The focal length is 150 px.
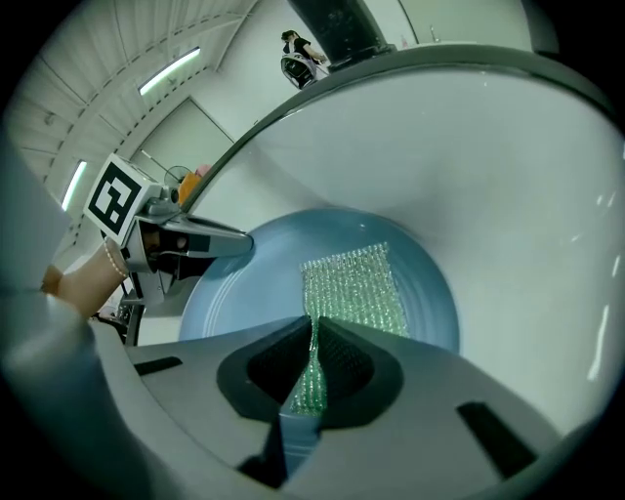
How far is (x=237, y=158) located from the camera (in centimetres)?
21.1

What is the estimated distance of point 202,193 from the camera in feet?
0.660

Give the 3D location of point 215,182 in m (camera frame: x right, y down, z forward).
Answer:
(-0.163, -0.109, 0.207)

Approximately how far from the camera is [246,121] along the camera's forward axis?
3010 millimetres

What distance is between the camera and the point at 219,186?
0.684 ft

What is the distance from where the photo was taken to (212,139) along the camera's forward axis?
2.808 m

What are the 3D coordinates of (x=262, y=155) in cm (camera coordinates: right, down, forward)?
(-7.9, -14.0, 19.8)

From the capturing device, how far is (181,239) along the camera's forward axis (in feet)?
0.412

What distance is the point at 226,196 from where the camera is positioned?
21.7 cm

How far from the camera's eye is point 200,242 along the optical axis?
0.444 feet

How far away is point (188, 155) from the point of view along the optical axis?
2.609m
